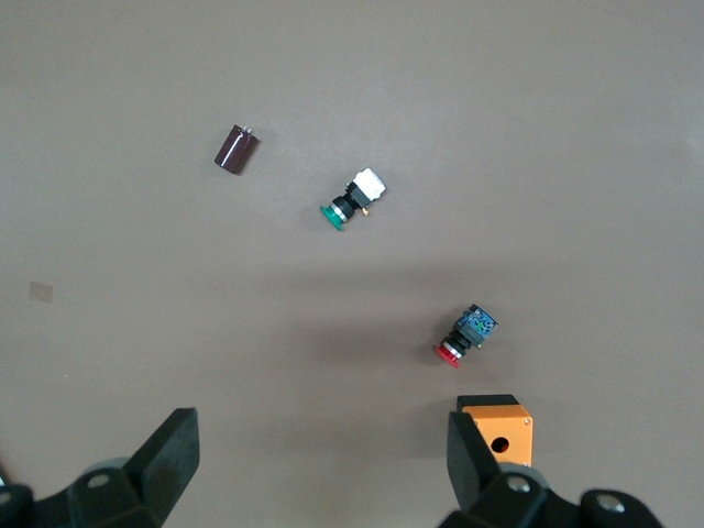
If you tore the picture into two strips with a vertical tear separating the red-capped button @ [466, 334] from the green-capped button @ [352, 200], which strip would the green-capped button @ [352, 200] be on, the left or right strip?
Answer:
left
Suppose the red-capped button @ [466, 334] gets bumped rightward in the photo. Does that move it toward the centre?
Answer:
no
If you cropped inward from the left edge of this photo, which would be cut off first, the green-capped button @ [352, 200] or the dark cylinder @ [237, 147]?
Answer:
the dark cylinder
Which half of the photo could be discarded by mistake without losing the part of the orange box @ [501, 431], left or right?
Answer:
left
